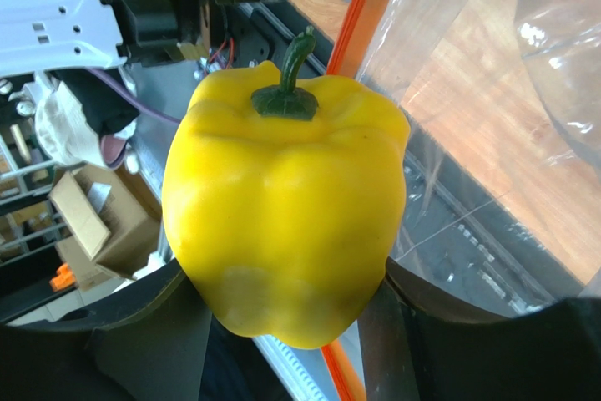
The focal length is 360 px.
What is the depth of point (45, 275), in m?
4.259
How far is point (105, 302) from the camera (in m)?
0.078
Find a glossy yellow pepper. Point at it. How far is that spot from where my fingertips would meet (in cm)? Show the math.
Where the fingertips would meet: at (281, 240), depth ≈ 14.9 cm
Glossy yellow pepper: at (283, 196), depth ≈ 8.2 cm
Forward = object depth - fingertip depth = 8.2 - 14.9 = -6.7 cm
Right of the fingertips ≈ 0.1 cm
Down from the fingertips ≈ -1.8 cm
Straight-line distance = sqrt(forward^2 + right^2 + down^2) = sqrt((-6.7)^2 + 0.1^2 + (-1.8)^2) = 6.9 cm
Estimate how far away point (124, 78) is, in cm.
74.7
